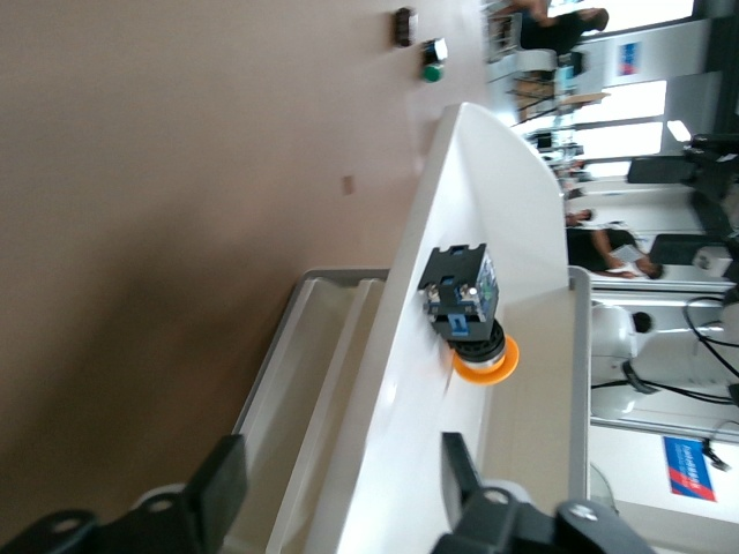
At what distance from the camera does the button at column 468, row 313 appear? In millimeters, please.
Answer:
That's 229 mm.
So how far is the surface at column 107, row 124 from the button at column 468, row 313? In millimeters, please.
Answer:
~258 mm
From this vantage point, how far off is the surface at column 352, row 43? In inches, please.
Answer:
Around 24 in.
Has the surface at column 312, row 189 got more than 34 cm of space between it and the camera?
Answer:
yes
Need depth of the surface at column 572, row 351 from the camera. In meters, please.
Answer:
Around 0.34 m.
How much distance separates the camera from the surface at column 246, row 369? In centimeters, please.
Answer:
It's about 41 cm away.
